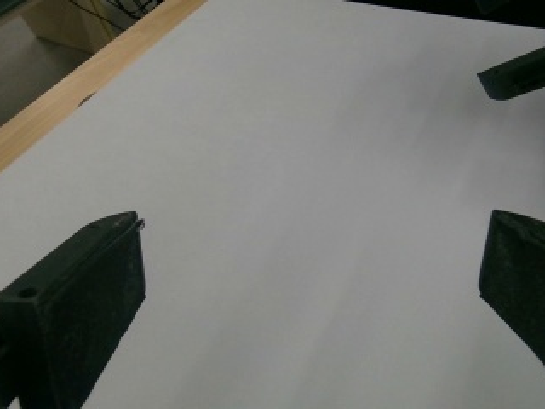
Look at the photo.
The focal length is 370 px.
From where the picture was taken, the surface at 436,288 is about 23 cm away.
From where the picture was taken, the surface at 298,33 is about 41 cm away.
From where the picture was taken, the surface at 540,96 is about 31 cm away.
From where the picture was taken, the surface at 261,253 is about 26 cm away.
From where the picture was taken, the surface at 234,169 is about 31 cm away.
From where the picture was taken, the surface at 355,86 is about 35 cm away.
